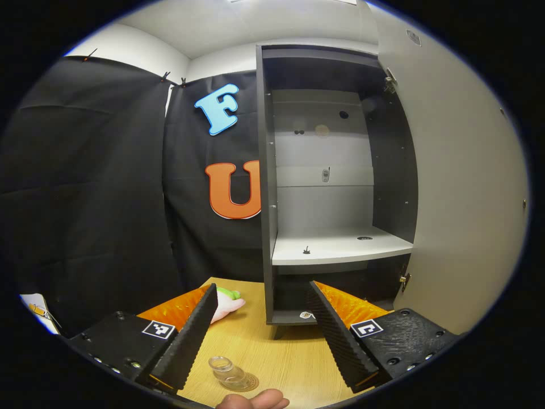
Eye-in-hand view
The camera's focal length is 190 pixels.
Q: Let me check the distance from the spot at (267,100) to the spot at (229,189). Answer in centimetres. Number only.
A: 52.4
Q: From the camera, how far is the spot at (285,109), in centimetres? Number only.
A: 59.4
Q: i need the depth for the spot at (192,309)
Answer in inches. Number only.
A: 3.6
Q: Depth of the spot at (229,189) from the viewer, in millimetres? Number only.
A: 810
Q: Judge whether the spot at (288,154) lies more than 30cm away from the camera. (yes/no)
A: yes
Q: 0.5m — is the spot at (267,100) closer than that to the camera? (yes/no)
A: yes
